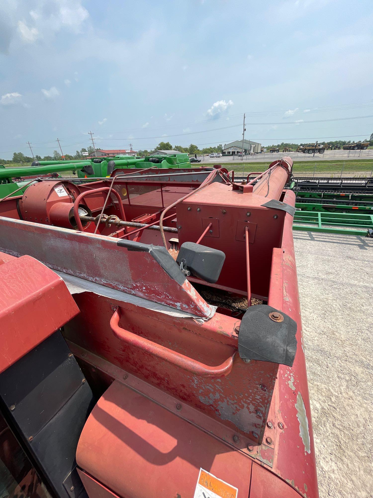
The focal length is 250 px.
Query: Can you tell if the red handrail at (169, 352) is more than 1900 millimetres away from the camera? Reply YES or NO.
Result: NO
Query: camera to the black rubber mud flap at (267, 336) distance pls
Use a full sentence.
Result: The estimated depth of the black rubber mud flap at (267, 336) from the camera is 686 millimetres.
Query: Guess how far the metal rod at (131, 224) is from the lens. Use a full sentence.
Result: The range from the camera to the metal rod at (131, 224) is 2212 millimetres.
Query: At what distance from the camera does the point at (214, 262) appear? Tell me briefly.
Result: The point at (214, 262) is at a depth of 918 millimetres.
Query: Under 300 millimetres from the camera, the black rubber flap at (157, 257)? Reply YES or NO.
Result: NO
Query: what is distance of the point at (239, 247) to the camera
Use a full sentence.
Result: From where the picture was taken, the point at (239, 247) is about 1646 millimetres away.
